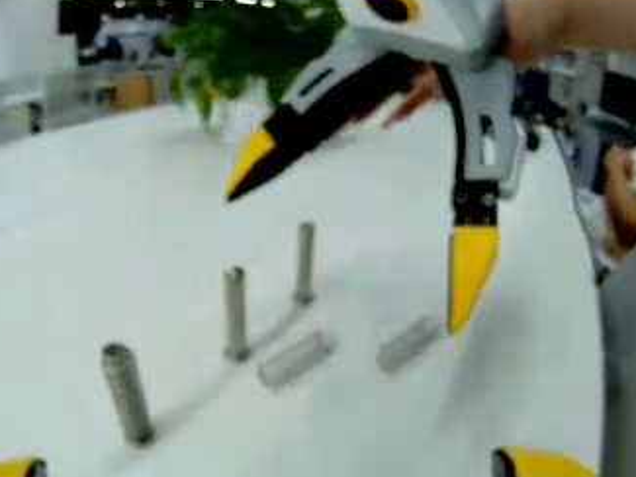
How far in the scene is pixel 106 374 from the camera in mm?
149

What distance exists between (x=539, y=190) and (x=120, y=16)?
5933 millimetres

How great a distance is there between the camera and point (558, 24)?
0.671 feet

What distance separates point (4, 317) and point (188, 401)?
17.1 centimetres

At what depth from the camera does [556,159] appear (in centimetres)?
89.4

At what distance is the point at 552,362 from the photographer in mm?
244

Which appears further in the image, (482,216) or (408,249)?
(408,249)

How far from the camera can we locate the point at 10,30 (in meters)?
3.40

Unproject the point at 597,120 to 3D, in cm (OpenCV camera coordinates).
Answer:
(234.1, -100.3, 277.8)

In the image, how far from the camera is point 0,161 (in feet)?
2.16

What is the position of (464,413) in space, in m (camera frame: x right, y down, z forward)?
(0.084, 0.094, 0.205)

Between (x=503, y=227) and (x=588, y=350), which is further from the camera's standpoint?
(x=503, y=227)

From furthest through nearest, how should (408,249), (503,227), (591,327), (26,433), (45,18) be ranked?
(45,18) > (503,227) > (408,249) > (591,327) > (26,433)

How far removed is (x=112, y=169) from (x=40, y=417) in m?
0.48

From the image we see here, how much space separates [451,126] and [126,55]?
16.446 feet

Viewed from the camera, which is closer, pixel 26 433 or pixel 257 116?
pixel 26 433

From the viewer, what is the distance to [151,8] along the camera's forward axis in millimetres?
4938

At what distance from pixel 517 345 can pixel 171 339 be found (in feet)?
0.77

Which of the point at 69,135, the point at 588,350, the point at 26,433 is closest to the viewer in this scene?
the point at 26,433

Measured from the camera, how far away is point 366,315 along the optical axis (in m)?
0.28

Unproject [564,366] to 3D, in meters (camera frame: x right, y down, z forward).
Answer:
(0.172, 0.083, 0.240)

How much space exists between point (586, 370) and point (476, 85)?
0.665 feet

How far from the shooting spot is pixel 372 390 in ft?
0.72
